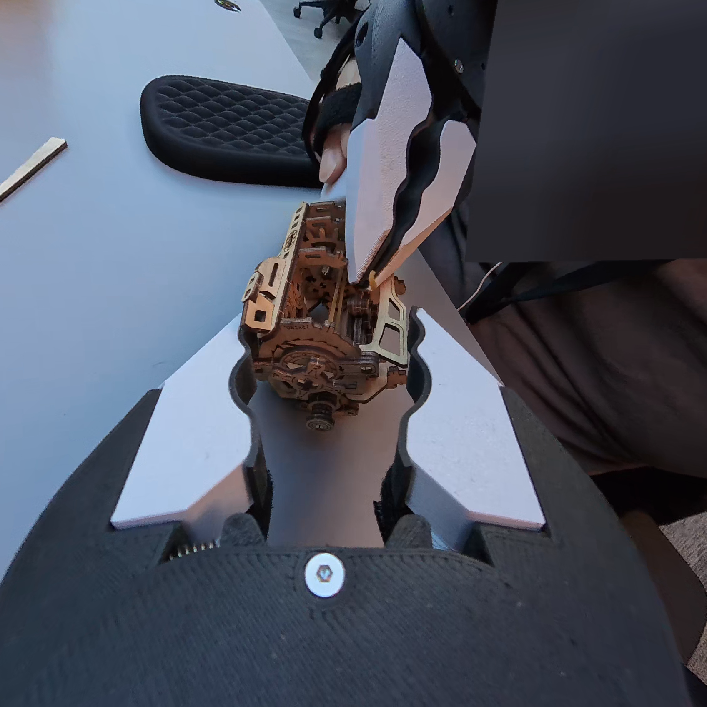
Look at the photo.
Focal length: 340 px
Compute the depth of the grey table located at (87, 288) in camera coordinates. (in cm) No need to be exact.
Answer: 17
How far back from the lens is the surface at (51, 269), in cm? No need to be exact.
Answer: 17
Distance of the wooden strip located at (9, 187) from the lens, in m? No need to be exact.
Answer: 0.18
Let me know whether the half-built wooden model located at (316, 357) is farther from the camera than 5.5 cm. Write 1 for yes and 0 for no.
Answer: 1
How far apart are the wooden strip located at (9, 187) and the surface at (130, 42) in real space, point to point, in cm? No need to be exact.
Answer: 25
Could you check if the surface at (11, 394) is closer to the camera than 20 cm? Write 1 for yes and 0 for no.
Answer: 1
